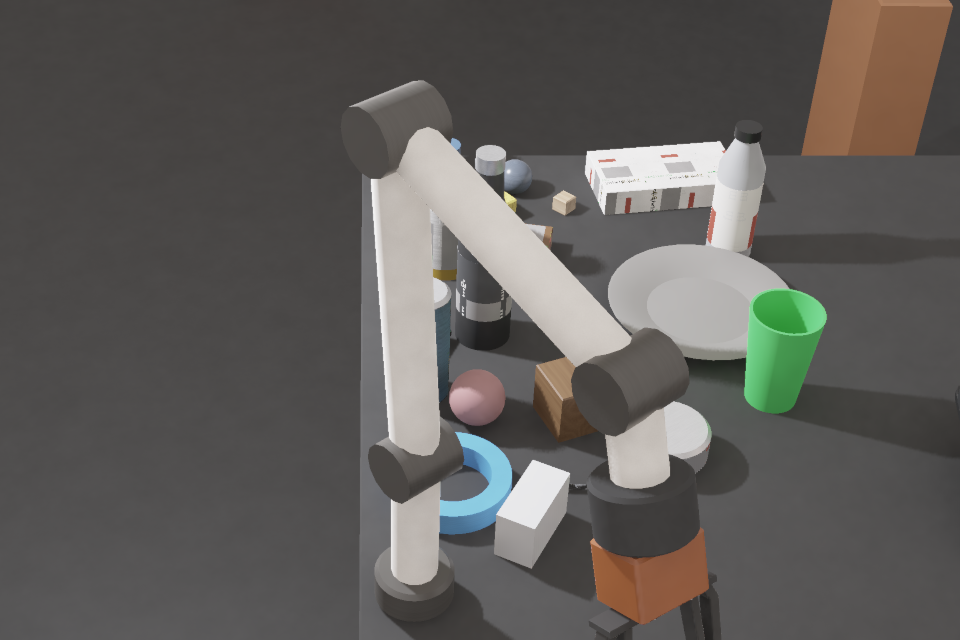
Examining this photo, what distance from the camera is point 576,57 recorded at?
3.585 metres

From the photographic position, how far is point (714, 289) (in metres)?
1.677

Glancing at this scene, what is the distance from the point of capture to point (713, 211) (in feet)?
5.594

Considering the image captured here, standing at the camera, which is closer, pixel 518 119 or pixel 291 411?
pixel 291 411

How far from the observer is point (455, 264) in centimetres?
166.6

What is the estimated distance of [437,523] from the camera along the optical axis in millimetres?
1245

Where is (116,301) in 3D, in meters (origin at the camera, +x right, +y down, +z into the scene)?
(-0.686, -0.035, 2.771)

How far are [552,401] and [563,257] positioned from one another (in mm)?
304

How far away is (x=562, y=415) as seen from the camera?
4.755ft

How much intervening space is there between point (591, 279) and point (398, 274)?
637mm

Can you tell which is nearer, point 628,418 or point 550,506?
point 628,418

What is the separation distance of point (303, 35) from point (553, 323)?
2.775 meters

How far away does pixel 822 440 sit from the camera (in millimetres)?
1491

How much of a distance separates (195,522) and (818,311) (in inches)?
47.74

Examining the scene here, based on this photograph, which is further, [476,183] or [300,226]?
[300,226]

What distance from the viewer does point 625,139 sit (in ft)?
10.809

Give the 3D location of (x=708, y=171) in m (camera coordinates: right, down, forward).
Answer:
(0.283, -0.184, 1.817)
